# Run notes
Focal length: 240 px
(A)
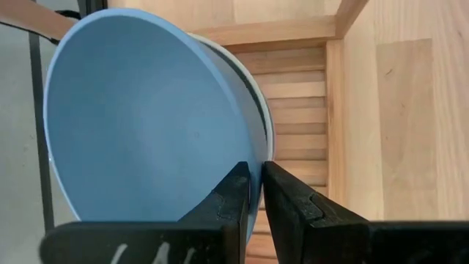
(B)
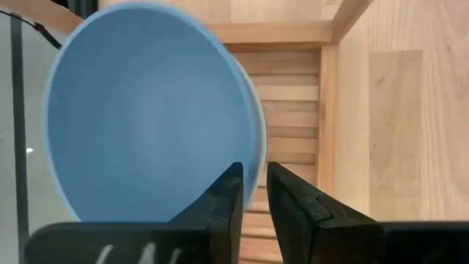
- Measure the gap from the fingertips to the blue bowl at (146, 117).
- ~11.5 centimeters
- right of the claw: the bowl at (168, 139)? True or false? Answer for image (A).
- false
